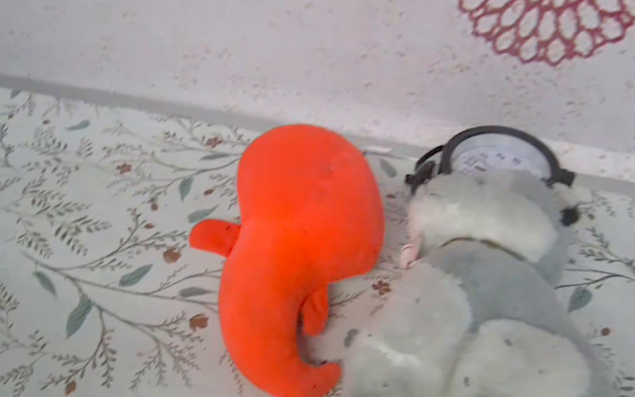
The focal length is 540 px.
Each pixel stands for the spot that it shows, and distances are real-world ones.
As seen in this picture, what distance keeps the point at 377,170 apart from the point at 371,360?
296 mm

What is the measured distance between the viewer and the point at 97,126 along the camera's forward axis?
0.609 metres

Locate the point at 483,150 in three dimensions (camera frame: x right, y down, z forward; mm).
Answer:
(152, -38, 507)

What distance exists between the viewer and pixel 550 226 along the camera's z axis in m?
0.365

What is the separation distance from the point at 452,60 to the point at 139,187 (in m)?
0.324

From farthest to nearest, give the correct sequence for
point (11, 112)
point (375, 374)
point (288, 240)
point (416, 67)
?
1. point (11, 112)
2. point (416, 67)
3. point (288, 240)
4. point (375, 374)

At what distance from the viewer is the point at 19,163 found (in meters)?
0.568

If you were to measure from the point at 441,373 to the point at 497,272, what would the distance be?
79 mm

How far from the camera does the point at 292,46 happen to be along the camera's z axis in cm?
57.9

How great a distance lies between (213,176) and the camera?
0.548 metres

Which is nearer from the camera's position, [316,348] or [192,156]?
[316,348]

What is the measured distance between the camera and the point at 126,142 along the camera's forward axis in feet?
1.935

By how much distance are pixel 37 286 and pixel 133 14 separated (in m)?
0.294

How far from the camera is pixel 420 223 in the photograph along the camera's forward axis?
379mm

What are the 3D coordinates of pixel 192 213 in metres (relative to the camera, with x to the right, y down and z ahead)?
(-0.117, 0.016, 0.513)

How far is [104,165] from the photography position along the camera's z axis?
56.2 centimetres

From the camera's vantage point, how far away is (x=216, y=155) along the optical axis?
572mm

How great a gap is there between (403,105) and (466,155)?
0.345 ft

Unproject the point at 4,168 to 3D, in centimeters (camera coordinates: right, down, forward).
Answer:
(-31.6, -2.5, 56.3)

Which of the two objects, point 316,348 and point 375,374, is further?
point 316,348

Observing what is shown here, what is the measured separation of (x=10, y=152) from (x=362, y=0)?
0.385 meters

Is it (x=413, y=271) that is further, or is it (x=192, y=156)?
(x=192, y=156)

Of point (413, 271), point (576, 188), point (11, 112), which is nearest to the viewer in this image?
point (413, 271)
